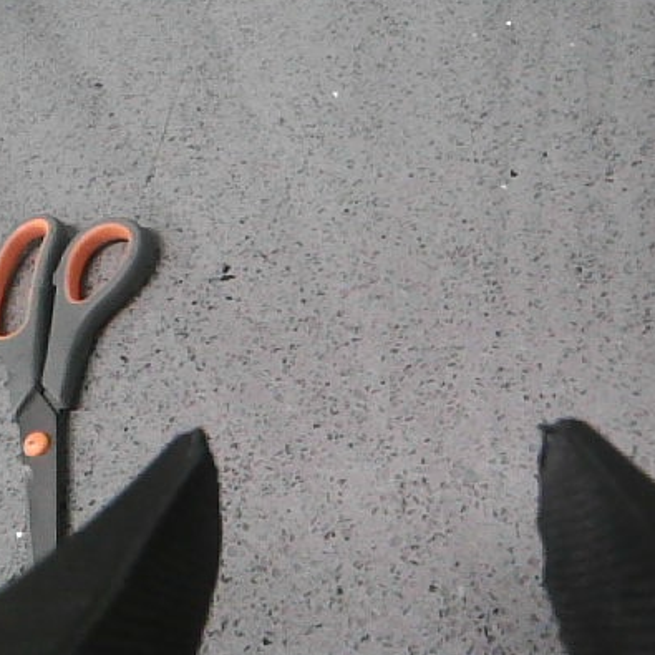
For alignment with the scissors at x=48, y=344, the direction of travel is left.
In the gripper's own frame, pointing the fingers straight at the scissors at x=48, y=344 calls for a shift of 137 mm left and 80 mm down.
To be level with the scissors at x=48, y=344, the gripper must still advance 212 mm.
